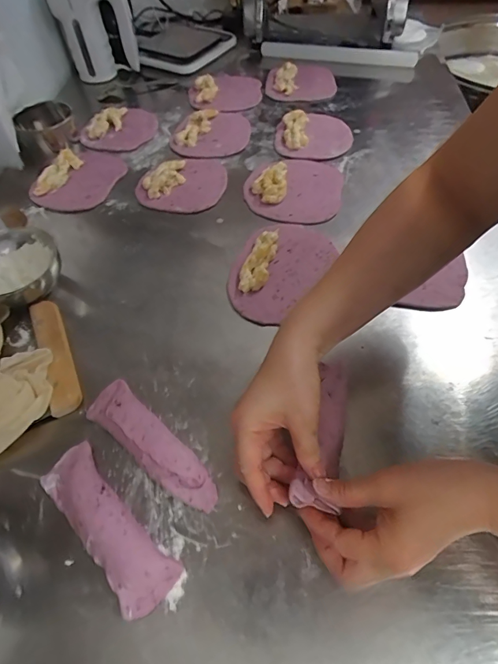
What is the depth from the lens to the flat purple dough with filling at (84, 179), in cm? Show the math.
Opposite edges: (40, 206), (122, 159)
Actual size parallel to the image plane ≈ 15.0 cm
Apparent size = √((122 - 40)² + (206 - 159)²) = 95 px
Focal length ≈ 400 px
Depth = focal length × actual size / apparent size = 400 × 15.0 / 95 = 63.2 cm
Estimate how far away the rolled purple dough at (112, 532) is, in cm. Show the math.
Opposite edges: (55, 464), (160, 601)
Actual size parallel to the image plane ≈ 14.4 cm
Apparent size = √((160 - 55)² + (601 - 464)²) = 173 px
Depth = focal length × actual size / apparent size = 400 × 14.4 / 173 = 33.3 cm
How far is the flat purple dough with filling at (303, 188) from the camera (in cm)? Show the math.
Opposite edges: (243, 186), (341, 196)
Actual size parallel to the image plane ≈ 14.7 cm
Apparent size = √((341 - 243)² + (196 - 186)²) = 99 px
Depth = focal length × actual size / apparent size = 400 × 14.7 / 99 = 59.4 cm
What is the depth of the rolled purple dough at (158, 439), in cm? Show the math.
Opposite edges: (99, 394), (216, 503)
Actual size parallel to the image plane ≈ 15.0 cm
Apparent size = √((216 - 99)² + (503 - 394)²) = 160 px
Depth = focal length × actual size / apparent size = 400 × 15.0 / 160 = 37.5 cm
